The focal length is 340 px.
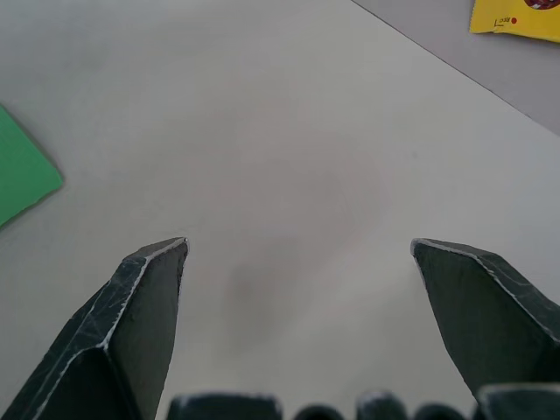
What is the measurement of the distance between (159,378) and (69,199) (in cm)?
11.3

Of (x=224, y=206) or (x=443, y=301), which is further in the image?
(x=224, y=206)

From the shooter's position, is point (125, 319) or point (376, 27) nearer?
point (125, 319)

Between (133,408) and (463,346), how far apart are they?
0.072 m

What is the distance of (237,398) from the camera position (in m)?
0.048

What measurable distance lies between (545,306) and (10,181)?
0.196m

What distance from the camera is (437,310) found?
0.090m

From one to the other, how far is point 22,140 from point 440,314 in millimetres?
189

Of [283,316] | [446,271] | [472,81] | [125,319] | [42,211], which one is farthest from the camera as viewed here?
[472,81]

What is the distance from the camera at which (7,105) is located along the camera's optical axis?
0.570ft

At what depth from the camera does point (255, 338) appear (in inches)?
4.61

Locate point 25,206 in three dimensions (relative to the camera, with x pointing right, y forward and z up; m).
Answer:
(-0.113, 0.149, 0.001)

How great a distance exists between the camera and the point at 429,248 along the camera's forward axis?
0.097 metres

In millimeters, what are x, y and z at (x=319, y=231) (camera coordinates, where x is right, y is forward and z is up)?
(17, 143, -10)

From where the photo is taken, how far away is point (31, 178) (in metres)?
0.153

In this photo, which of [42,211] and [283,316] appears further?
[42,211]

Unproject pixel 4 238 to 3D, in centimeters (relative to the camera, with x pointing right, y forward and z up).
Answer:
(-11.9, 14.5, -1.3)

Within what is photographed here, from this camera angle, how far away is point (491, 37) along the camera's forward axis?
0.214 metres

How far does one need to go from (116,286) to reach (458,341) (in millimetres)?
78

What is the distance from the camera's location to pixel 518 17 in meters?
0.209

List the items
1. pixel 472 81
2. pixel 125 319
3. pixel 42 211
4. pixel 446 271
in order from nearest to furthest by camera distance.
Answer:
pixel 125 319 < pixel 446 271 < pixel 42 211 < pixel 472 81

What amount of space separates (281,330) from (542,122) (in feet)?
0.595

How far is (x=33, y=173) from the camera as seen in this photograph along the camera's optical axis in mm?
154
